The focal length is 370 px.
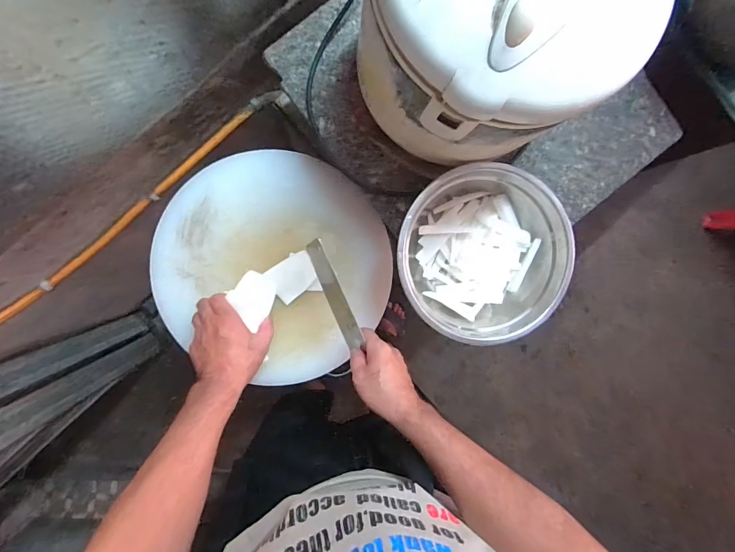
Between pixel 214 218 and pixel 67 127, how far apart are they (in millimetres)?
203

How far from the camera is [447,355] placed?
1.331m

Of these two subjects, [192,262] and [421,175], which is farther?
[192,262]

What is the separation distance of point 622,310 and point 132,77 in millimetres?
1760

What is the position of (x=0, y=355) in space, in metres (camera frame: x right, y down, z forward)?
(-0.712, 0.154, 0.725)

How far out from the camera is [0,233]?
46.8 centimetres

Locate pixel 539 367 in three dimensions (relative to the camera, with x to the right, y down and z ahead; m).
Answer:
(0.647, 0.344, 1.408)

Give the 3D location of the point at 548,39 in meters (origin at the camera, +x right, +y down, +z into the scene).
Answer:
(0.144, -0.188, 0.297)

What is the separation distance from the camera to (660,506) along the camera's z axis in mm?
1513

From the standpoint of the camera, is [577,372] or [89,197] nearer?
[89,197]

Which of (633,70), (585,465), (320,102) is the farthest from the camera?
(585,465)

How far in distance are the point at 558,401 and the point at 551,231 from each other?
46.55 inches

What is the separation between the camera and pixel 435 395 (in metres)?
1.349

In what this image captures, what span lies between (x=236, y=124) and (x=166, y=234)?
0.239 meters

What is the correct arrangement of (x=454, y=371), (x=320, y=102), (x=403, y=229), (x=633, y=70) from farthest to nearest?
(x=454, y=371), (x=320, y=102), (x=403, y=229), (x=633, y=70)

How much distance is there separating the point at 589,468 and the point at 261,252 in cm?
163.5

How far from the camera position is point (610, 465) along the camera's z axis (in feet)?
4.971

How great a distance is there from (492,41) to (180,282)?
1.669 ft

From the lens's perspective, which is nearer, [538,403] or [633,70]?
[633,70]

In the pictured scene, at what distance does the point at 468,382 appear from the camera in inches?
54.03

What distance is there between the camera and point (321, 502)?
12.57 inches

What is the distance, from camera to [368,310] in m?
0.635

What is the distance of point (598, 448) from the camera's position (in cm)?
153.1
